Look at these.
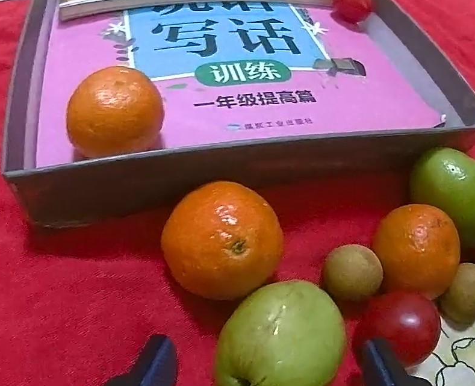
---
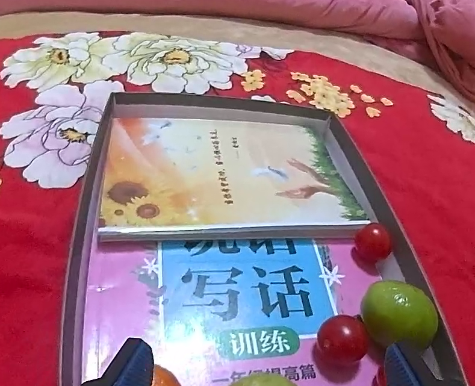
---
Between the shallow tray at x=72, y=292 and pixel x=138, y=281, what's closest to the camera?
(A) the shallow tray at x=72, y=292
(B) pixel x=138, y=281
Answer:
A
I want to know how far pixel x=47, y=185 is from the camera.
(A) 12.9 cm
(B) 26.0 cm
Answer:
B
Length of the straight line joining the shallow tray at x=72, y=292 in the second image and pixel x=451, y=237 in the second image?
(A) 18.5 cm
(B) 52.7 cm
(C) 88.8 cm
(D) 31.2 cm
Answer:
D
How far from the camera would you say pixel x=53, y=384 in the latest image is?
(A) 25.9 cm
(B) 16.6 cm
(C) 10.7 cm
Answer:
B
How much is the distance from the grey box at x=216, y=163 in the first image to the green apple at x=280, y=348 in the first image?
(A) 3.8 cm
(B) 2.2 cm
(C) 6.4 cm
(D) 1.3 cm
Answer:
C
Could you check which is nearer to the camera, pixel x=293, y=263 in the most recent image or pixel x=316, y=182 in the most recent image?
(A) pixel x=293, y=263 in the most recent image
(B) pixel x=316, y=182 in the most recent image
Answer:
A
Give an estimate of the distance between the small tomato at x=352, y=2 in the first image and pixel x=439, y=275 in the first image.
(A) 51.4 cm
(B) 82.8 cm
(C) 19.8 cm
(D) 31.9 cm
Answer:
C
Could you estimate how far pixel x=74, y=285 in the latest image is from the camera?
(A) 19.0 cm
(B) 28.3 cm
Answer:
A
